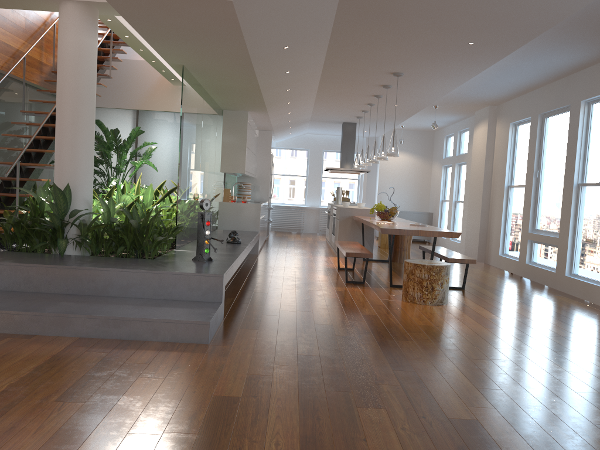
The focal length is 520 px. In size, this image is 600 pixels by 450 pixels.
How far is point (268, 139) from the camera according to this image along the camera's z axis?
10.7m

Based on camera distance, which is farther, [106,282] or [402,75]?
[402,75]

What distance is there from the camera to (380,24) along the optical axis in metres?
4.48

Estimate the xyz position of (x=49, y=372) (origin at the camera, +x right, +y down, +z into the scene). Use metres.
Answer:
(-1.35, 0.79, 2.79)

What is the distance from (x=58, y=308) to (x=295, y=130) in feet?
28.9

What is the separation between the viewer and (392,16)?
168 inches

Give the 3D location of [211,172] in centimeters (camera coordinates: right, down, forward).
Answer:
(-127, -76, 749)

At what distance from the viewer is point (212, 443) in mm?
2121

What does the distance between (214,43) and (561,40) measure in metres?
3.44

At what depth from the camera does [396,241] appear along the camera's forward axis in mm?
8392

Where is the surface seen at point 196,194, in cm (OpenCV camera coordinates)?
(-127, -38, 640)

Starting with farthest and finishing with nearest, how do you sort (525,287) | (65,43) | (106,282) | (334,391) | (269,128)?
(269,128) > (525,287) > (65,43) > (106,282) > (334,391)

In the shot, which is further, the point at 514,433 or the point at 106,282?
the point at 106,282

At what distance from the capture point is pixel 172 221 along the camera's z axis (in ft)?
19.0

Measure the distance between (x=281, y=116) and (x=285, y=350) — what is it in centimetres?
624

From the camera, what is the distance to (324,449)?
6.98 ft

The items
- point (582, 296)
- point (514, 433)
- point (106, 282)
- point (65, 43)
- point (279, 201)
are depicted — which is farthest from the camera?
point (279, 201)

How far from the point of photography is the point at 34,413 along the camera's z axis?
2.30 meters

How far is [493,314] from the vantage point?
4871mm

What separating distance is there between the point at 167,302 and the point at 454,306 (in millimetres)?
2839

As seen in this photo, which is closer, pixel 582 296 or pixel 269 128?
pixel 582 296

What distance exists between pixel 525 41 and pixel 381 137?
810 cm

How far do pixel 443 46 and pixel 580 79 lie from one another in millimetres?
2376
